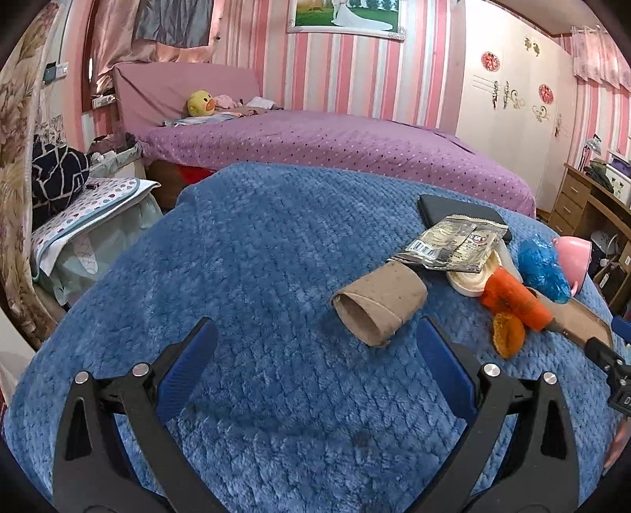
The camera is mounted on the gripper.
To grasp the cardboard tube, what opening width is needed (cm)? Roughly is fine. 6 cm
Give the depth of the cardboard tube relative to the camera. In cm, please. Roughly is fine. 15 cm
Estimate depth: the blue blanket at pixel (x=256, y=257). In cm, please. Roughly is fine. 23 cm
